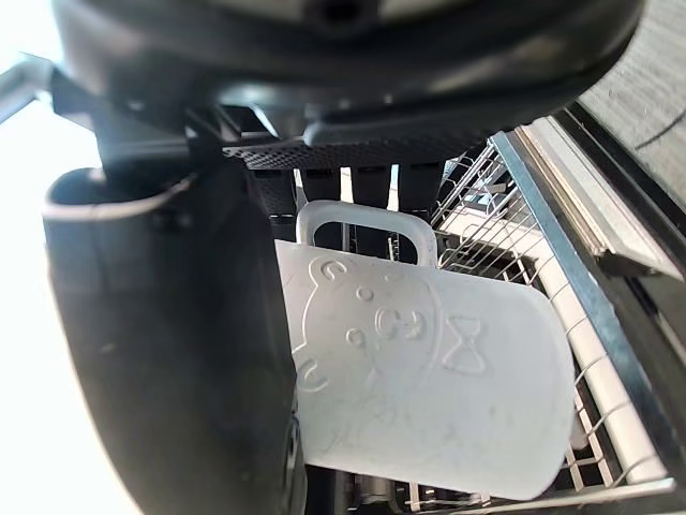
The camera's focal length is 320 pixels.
Input: How far is point (538, 415) from where the picture was taken? Round it.
Output: 7 cm
Input: Could you work out the distance between point (300, 494) and point (479, 456)? Round it.
Output: 4 cm
Input: Please report the distance between the lens and point (556, 368). Round it.
Output: 8 cm
Input: Need the farther of point (300, 494) and point (672, 381) from the camera.
Output: Point (672, 381)
Input: Could you check which is nearer to the camera, point (386, 472) or point (226, 296)?
Output: Point (226, 296)
Input: I want to know how far point (479, 456) is from the camera. Round it.
Output: 7 cm
Input: If I drew a straight line from point (672, 381) to point (538, 415), how long would it be? Round it.
Output: 13 cm
